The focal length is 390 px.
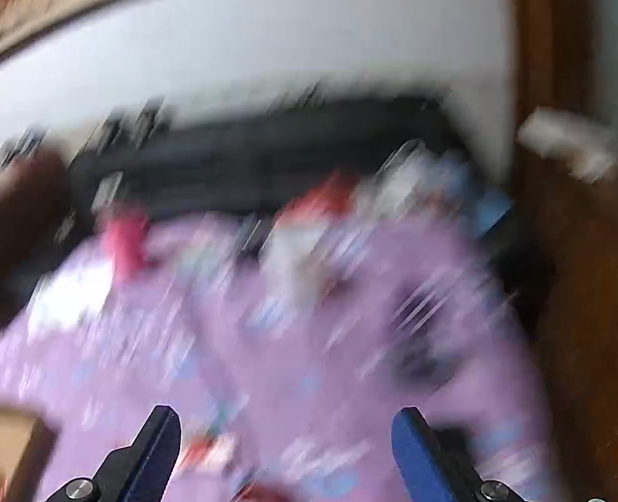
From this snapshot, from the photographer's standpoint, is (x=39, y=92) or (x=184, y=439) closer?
(x=184, y=439)

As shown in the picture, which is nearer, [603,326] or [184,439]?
[184,439]

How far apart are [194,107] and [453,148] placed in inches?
46.33

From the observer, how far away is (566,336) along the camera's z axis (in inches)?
38.72

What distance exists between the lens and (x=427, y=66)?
155.3 centimetres

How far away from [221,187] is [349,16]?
95.7cm

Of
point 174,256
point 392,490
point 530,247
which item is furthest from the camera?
point 530,247

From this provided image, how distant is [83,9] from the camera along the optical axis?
1385 millimetres

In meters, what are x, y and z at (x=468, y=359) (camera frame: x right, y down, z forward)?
(0.206, 0.132, 0.445)

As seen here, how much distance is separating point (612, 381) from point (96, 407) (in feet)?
3.592

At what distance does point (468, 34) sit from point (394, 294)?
59.32 inches

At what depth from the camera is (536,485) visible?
0.926 feet

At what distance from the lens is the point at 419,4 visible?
1.403 metres

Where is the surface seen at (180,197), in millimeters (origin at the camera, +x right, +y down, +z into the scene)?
(-545, -240, 1579)

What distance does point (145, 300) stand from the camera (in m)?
0.636

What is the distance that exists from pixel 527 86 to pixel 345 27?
2.623 feet

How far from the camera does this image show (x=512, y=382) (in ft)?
1.314

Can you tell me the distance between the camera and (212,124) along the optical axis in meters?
1.591

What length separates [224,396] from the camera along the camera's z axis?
0.442 metres

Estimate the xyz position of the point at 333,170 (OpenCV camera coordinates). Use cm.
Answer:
(10.1, -33.2, 156.4)

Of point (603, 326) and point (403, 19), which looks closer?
point (603, 326)

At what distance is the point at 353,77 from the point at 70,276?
1.409 meters

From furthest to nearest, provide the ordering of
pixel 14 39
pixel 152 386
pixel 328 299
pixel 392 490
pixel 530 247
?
pixel 14 39 > pixel 530 247 > pixel 328 299 > pixel 152 386 > pixel 392 490
